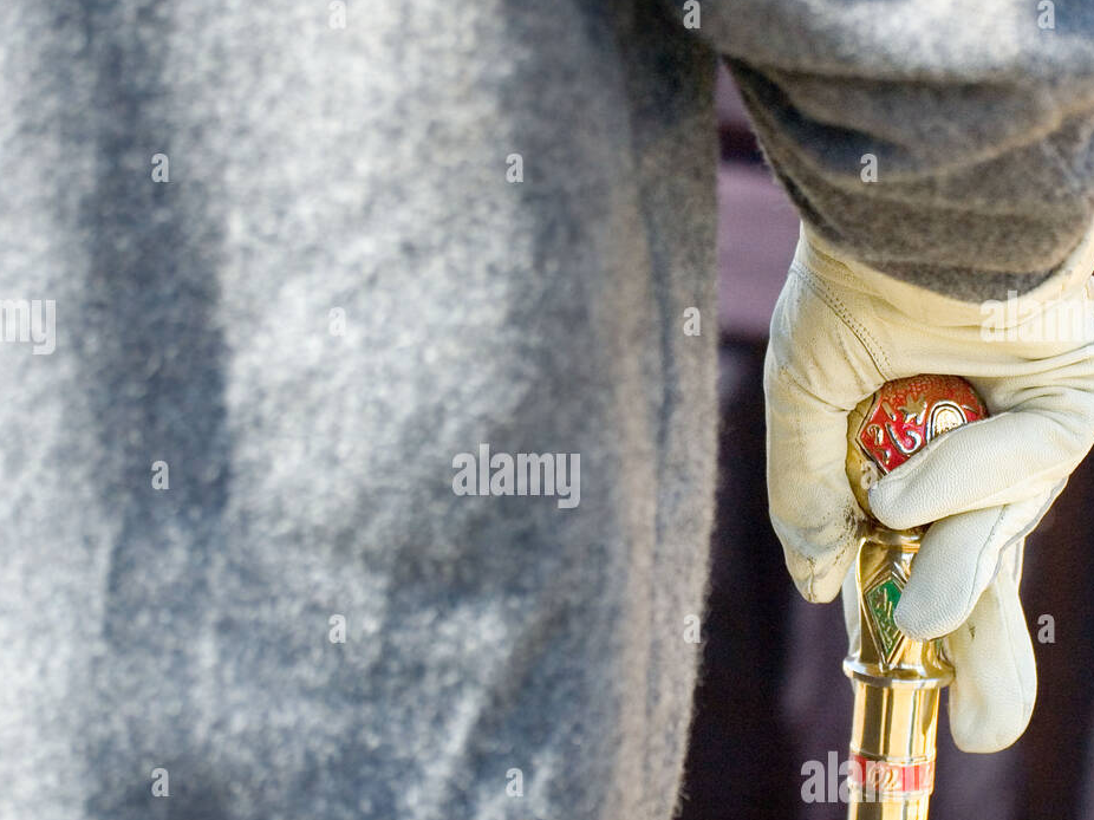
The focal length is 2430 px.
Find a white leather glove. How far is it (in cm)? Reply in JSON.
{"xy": [959, 466], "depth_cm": 66.3}
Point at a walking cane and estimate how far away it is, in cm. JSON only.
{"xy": [891, 698], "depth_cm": 68.5}
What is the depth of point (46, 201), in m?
0.540
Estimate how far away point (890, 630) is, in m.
0.683
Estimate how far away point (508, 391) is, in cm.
54.2
